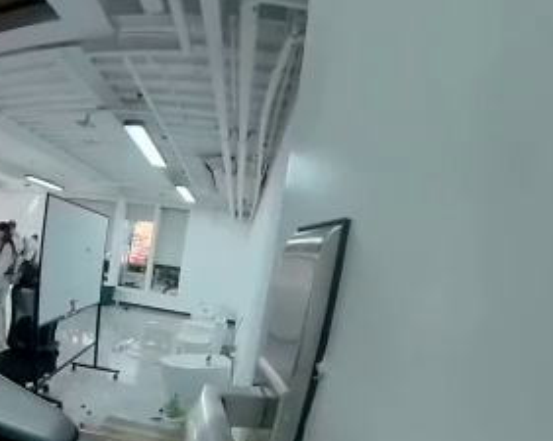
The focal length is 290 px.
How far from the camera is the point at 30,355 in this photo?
1626 millimetres

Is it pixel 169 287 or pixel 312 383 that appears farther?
pixel 169 287

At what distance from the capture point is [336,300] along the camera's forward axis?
16.0cm

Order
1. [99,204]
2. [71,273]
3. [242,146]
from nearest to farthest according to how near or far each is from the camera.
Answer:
[71,273] < [242,146] < [99,204]

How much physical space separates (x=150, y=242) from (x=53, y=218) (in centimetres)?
263.1

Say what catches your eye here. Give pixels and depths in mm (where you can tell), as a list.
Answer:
- whiteboard [69, 257]: 1841 mm
- person [2, 265]

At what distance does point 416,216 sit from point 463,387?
0.06 metres

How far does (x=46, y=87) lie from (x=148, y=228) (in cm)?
239.5

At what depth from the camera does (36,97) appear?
7.580ft

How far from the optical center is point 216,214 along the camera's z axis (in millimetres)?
4451

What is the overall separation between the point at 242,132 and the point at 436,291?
246.2 centimetres

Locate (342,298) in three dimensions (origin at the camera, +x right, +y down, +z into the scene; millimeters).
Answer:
(34, 38, 148)

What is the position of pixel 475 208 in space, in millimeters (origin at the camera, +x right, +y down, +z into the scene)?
(60, -7, 87)

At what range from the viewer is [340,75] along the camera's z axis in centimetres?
20.9

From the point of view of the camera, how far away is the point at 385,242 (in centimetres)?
12.7

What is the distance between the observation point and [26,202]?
12.623 feet

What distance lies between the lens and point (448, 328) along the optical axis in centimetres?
8.3

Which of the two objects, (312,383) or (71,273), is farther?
(71,273)
